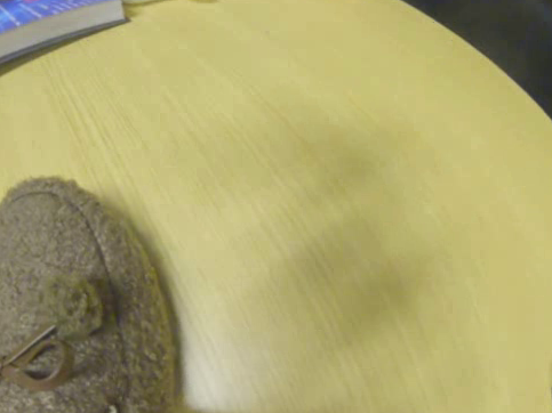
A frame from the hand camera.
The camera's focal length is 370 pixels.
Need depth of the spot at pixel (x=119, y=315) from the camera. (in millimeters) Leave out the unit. 122
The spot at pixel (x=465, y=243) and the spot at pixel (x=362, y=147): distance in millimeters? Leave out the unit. 97
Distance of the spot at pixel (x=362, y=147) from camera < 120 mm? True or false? False
